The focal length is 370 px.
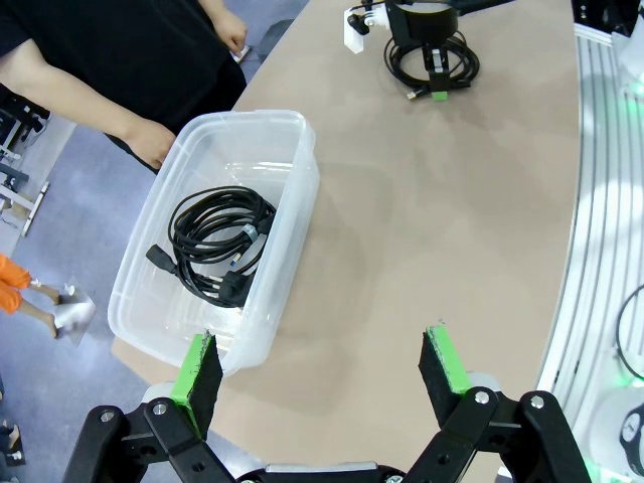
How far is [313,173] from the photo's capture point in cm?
48.3

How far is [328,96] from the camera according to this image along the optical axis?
1.928 feet

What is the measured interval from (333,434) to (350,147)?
39.8cm

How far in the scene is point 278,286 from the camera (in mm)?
439

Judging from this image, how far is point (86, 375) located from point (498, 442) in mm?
2181

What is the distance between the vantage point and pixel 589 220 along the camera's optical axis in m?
0.520

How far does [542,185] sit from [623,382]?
34.1 centimetres

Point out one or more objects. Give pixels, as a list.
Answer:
- clear plastic bin [292,191]

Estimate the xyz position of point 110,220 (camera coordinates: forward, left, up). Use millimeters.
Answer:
(2007, 1305, 169)

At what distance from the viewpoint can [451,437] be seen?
0.079 metres

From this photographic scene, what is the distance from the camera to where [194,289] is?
0.423 m

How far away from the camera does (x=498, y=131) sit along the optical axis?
1.549 ft

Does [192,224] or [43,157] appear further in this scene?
[43,157]

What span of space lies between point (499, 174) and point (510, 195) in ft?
0.115

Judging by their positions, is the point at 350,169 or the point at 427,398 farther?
the point at 350,169

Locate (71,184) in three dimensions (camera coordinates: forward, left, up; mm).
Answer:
(2341, 1923, 491)

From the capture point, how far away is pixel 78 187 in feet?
7.509

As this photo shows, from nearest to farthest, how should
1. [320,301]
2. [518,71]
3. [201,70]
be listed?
1. [320,301]
2. [518,71]
3. [201,70]
